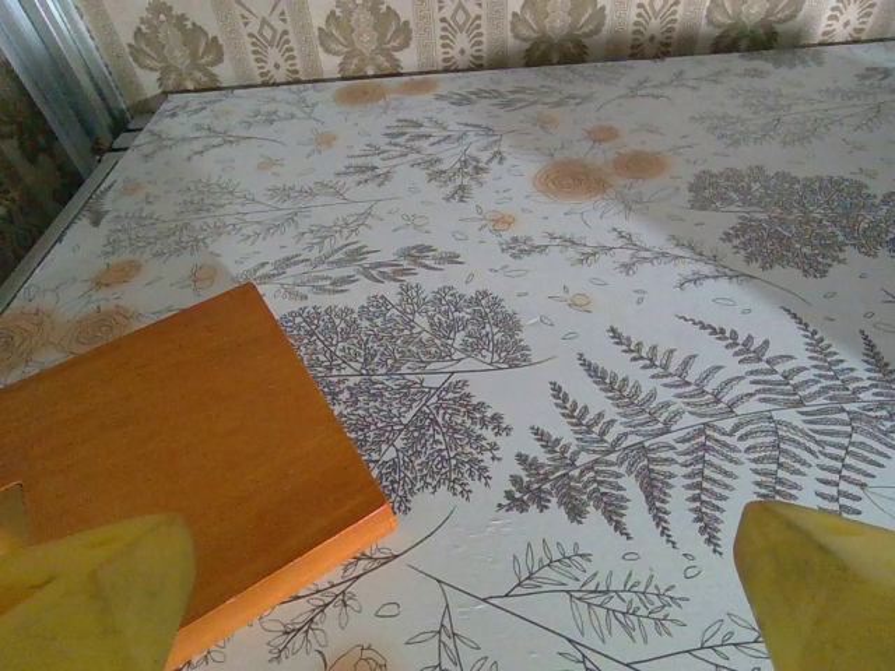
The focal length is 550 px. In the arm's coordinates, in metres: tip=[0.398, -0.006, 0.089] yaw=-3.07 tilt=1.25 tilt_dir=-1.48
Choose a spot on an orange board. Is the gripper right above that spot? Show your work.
Orange board: at (182, 432)
Going straight down, the gripper lands at: (478, 657)
Error right in the image ≈ -0.095 m
Error up in the image ≈ 0.062 m
Image right, in the arm's axes = (cos(yaw), sin(yaw)) = (cos(-3.07), sin(-3.07)) = (-0.997, -0.072)
Image up, in the arm's axes = (-sin(yaw), cos(yaw)) = (0.072, -0.997)
Move = error right · image right + error up · image up = -0.095 · (-0.997, -0.072) + 0.062 · (0.072, -0.997) = (0.099, -0.055) m
Target = tip + move = (0.398, -0.006) + (0.099, -0.055) = (0.497, -0.061) m
Length of the move = √(0.099² + (-0.055)²) = 0.113 m
Lined up (within 0.02 m)? 0.113 ≥ 0.02, so no
